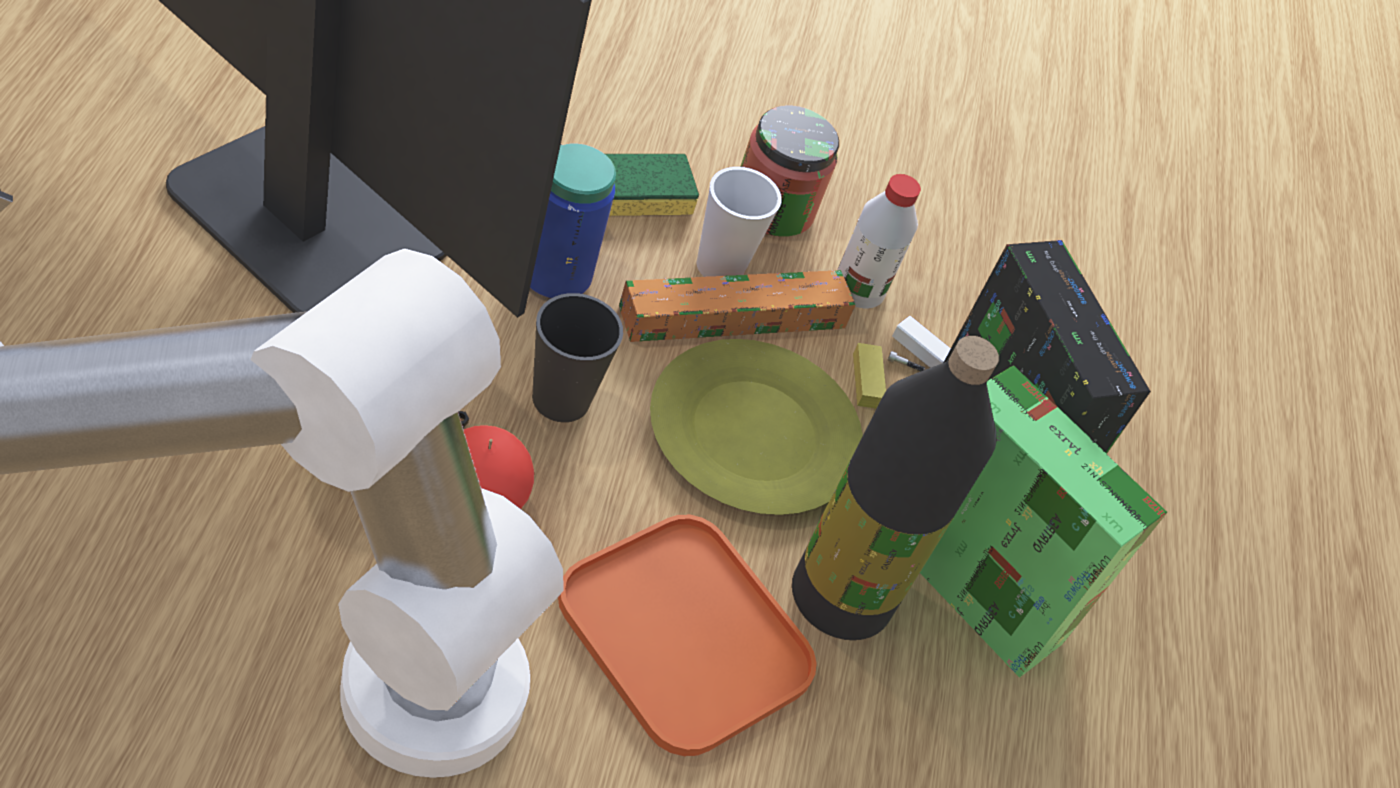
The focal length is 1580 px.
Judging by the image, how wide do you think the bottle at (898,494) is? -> My estimate is 0.3 ft.
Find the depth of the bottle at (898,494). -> About 3.7 ft.
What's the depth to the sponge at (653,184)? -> Somewhere near 5.0 ft.
